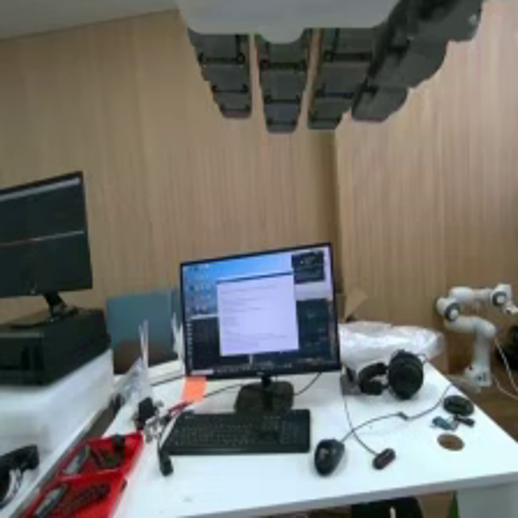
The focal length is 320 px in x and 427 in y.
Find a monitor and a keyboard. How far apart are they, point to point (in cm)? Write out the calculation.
Monitor: pixel (262, 315), depth: about 110.0 cm
Keyboard: pixel (255, 433), depth: about 94.1 cm
Offset across the image: about 24.4 cm
Depth offset = 110.0 - 94.1 = 15.9 cm
Straight-line distance = sqrt(offset across the image^2 + depth offset^2) = sqrt(24.4^2 + 15.9^2) = 29.1 cm
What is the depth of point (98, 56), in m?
2.67
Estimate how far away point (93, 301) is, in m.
2.86
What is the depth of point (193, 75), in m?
2.69
